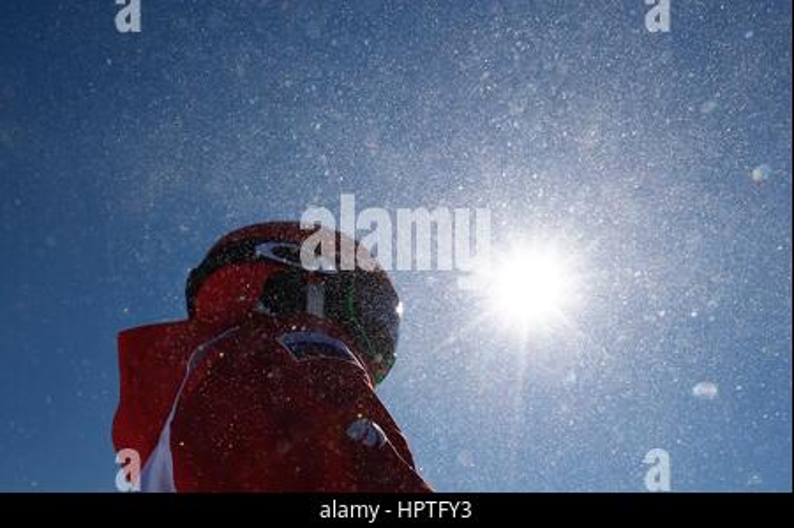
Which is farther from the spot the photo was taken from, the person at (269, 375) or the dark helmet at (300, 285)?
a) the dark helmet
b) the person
a
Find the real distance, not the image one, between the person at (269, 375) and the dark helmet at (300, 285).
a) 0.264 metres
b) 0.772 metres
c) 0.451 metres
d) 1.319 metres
a
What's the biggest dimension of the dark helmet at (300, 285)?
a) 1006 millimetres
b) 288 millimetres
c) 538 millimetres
b
